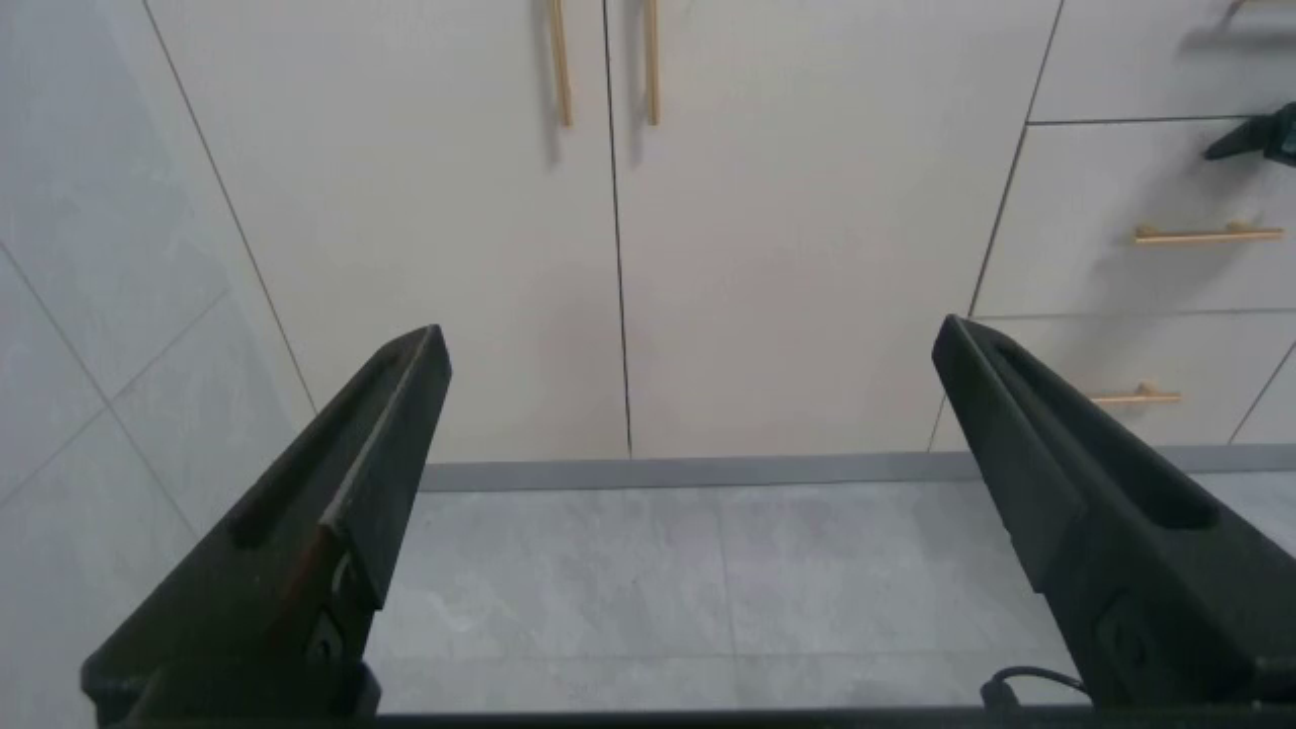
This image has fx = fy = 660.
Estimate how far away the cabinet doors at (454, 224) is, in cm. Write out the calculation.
Actual span ≈ 39.9 cm
Edges: (246, 236), (614, 216)
Apparent span = √((614 - 246)² + (236 - 216)²) = 369 px
Distance = focal length · actual span / apparent span = 660 · 39.9 / 369 = 71.4 cm
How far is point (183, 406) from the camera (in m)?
0.669
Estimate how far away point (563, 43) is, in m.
0.598
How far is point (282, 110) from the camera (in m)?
0.633
